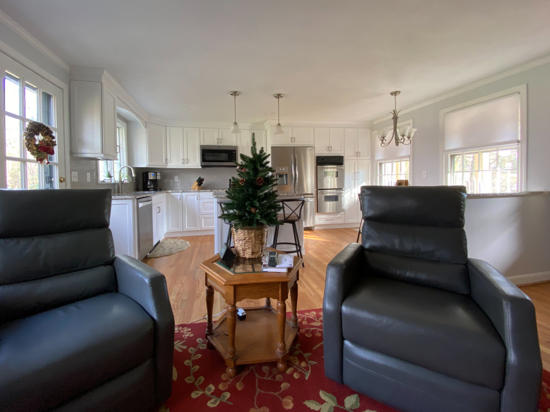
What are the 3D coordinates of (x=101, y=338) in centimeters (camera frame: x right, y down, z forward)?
(-66, 51, 99)

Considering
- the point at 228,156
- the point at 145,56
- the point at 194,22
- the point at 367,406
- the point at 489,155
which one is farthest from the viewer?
the point at 228,156

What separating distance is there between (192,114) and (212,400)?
4640 mm

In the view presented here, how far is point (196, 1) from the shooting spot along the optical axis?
1872 millimetres

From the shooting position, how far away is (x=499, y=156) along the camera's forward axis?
3.27m

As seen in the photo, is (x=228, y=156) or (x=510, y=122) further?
(x=228, y=156)

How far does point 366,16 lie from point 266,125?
3560 mm

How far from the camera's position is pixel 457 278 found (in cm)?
142

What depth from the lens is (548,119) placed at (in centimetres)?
274

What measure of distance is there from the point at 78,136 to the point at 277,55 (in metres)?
2.39

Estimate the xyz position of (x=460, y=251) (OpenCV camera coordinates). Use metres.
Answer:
(1.07, 0.26, 1.49)

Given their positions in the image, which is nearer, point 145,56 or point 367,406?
point 367,406

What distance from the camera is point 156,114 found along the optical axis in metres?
4.81

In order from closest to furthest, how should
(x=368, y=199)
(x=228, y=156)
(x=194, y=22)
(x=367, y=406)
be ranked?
(x=367, y=406)
(x=368, y=199)
(x=194, y=22)
(x=228, y=156)

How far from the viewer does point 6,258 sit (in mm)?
1237

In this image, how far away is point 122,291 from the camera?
1413 millimetres

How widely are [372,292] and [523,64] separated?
3.47 meters

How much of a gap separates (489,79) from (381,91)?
4.19 feet

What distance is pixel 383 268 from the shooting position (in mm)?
1630

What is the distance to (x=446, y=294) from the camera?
4.42 ft

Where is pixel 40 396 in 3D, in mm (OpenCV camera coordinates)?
(-753, 612, 829)

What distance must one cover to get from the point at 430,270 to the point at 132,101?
439 centimetres

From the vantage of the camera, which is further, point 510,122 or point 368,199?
point 510,122
